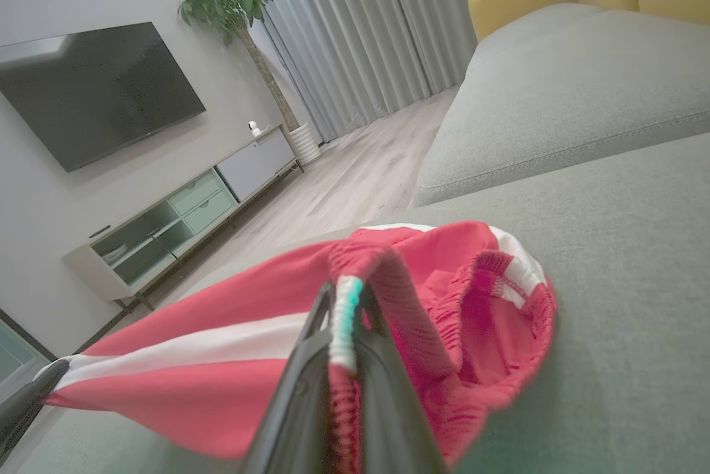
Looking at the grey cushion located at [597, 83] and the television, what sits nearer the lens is the grey cushion.
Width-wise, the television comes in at 714mm.
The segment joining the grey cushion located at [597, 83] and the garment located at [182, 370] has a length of 688mm.
